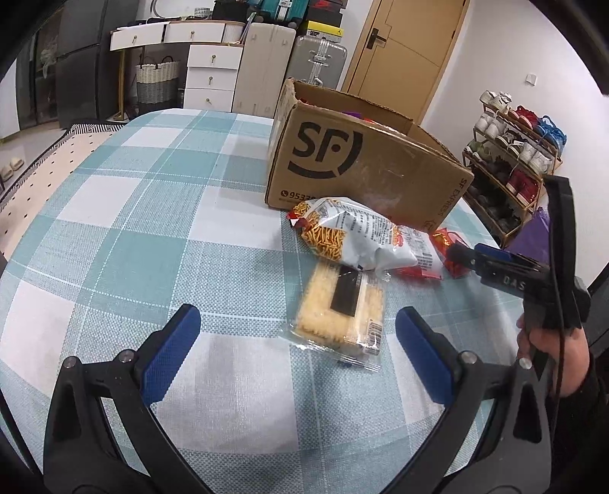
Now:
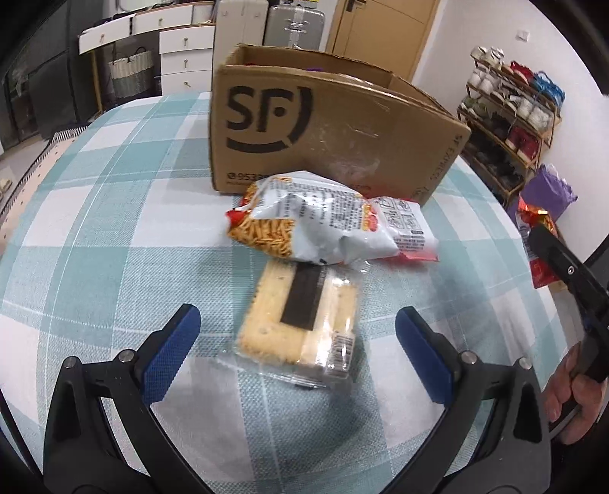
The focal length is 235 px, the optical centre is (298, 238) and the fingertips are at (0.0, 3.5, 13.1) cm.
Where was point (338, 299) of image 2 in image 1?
[370, 297]
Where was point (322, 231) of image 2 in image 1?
[365, 243]
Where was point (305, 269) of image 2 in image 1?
[345, 273]
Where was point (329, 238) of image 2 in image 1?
[368, 248]
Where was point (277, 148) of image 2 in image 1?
[327, 176]
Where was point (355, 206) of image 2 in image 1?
[387, 227]
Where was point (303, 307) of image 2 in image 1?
[346, 300]
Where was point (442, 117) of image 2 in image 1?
[452, 164]
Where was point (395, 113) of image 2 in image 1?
[418, 160]
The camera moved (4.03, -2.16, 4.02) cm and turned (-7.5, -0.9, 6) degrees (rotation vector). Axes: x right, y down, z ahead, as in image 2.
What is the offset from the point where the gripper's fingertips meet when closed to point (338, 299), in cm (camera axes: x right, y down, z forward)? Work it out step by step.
Same point in image 1: (370, 297)
Lens distortion: small
Corrected for the turn = (370, 297) rotated by (7.5, 0.9, -6) degrees = (377, 258)
Shift in y = 258 - 299 = -41 px
Pixels from centre = 258 - 238 = 20 px
Depth = (focal length * move down - pixels from centre * move ahead) / shift = (235 * (-2.16) - 20 * 4.02) / (-41) = (-507.6 - 80.4) / (-41) = -588 / (-41) = 14.3 cm
Right of the camera = (x - centre x) * depth / focal length = (338 - 298) * 14.3 / 235 = 2.4 cm
Down from the camera = (y - centre y) * depth / focal length = (299 - 238) * 14.3 / 235 = 3.7 cm
Offset = (right, down, depth) - fingertips = (2.4, 3.7, 14.3) - (0.0, 3.5, 13.1) = (2.4, 0.2, 1.2) cm
If I closed now, would that point be between the fingertips? maybe
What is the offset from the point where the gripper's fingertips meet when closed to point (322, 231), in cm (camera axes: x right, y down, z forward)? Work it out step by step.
Same point in image 1: (365, 243)
Lens distortion: small
Corrected for the turn = (365, 243) rotated by (7.5, 0.9, -6) degrees = (368, 205)
Shift in x = 368 - 322 = 46 px
Pixels from centre = 368 - 298 = 70 px
Depth = (focal length * move right - pixels from centre * move ahead) / shift = (235 * 4.03 - 70 * 4.02) / 46 = (947.05 - 281.4) / 46 = 665.65 / 46 = 14.5 cm
Right of the camera = (x - centre x) * depth / focal length = (322 - 298) * 14.5 / 235 = 1.5 cm
Down from the camera = (y - centre y) * depth / focal length = (231 - 238) * 14.5 / 235 = -0.4 cm
Offset = (right, down, depth) - fingertips = (1.5, -0.4, 14.5) - (0.0, 3.5, 13.1) = (1.5, -3.9, 1.4) cm
If I closed now, would that point be between the fingertips? no
